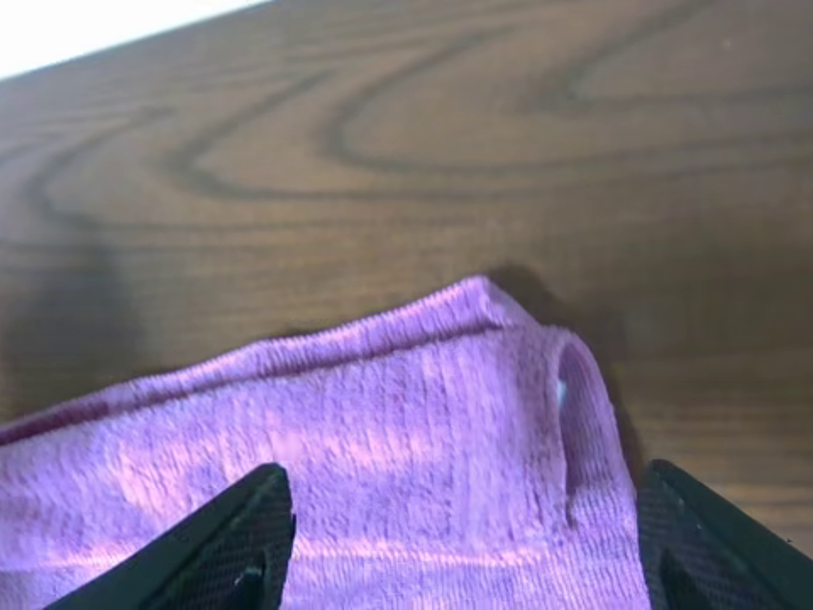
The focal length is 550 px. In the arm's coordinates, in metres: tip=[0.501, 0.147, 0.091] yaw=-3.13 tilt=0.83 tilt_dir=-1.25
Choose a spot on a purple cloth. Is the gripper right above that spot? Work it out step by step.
Purple cloth: at (464, 493)
Going straight down, the gripper lands at: (532, 505)
Error right in the picture ≈ -0.024 m
Error up in the picture ≈ 0.003 m
Picture right, in the arm's axes = (cos(yaw), sin(yaw)) = (cos(-3.13), sin(-3.13)) = (-1.000, -0.012)
Picture up, in the arm's axes = (-sin(yaw), cos(yaw)) = (0.012, -1.000)
Move = error right × picture right + error up × picture up = -0.024 × (-1.000, -0.012) + 0.003 × (0.012, -1.000) = (0.024, -0.003) m
Target = tip + move = (0.501, 0.147) + (0.024, -0.003) = (0.525, 0.144) m
Length of the move = √(0.024² + (-0.003)²) = 0.024 m
Lined up (within 0.02 m)? 0.024 ≥ 0.02, so no
